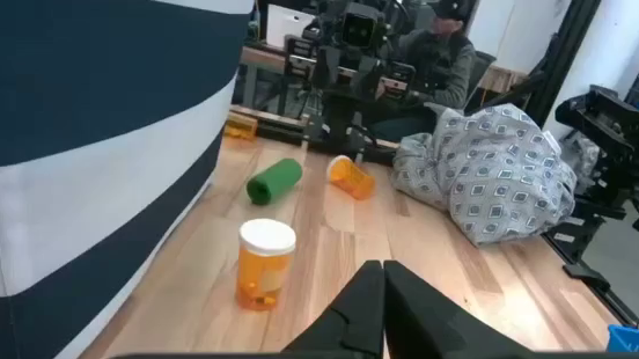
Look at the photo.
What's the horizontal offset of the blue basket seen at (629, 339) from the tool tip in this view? 9.2 inches to the right
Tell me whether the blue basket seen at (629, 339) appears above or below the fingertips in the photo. Below
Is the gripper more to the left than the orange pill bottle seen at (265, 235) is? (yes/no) No
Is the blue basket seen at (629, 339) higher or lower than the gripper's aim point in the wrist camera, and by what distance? 6.4 inches down
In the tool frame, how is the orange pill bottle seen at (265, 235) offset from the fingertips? 3.2 inches to the left / 2.7 inches down / 7.4 inches forward
